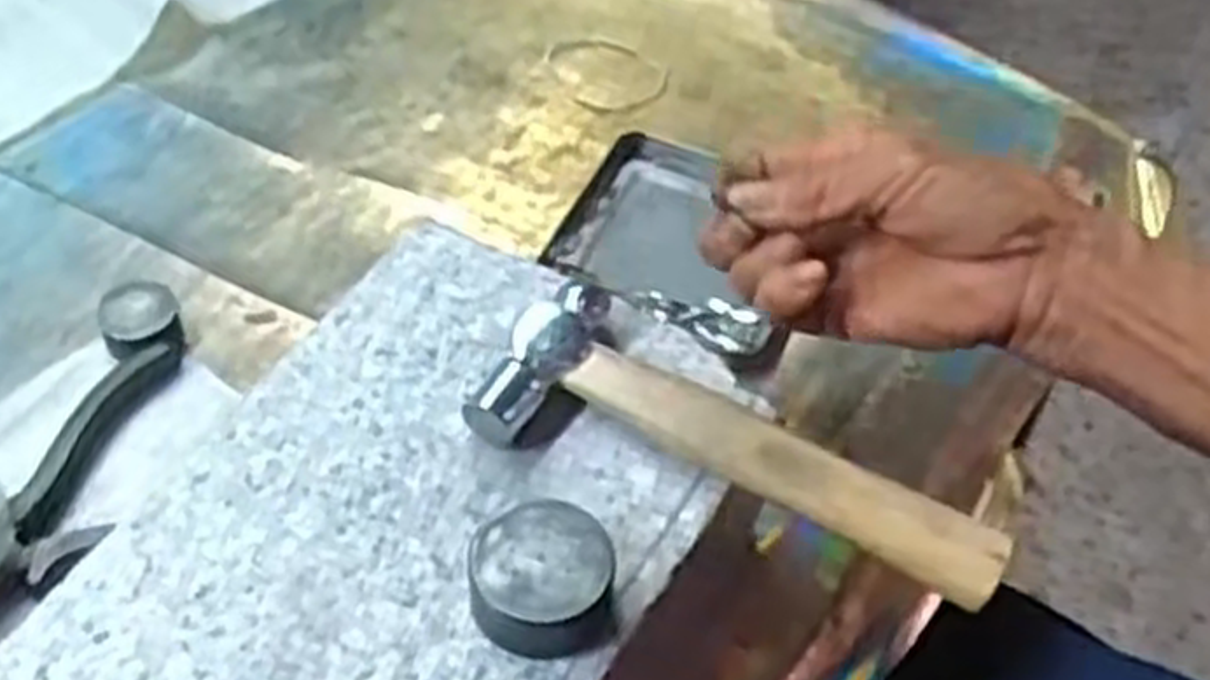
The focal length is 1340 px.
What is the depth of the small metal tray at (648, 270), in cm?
55.2
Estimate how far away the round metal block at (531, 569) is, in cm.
35.9
